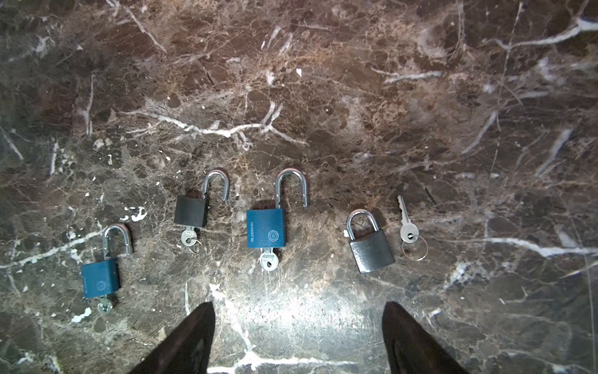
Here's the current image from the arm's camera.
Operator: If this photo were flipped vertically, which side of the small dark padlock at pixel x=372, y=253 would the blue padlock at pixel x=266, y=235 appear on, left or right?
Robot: Left.
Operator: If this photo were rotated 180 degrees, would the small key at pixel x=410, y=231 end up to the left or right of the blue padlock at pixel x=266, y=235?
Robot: Left.
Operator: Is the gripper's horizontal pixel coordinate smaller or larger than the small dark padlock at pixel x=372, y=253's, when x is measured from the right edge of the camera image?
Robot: Larger.
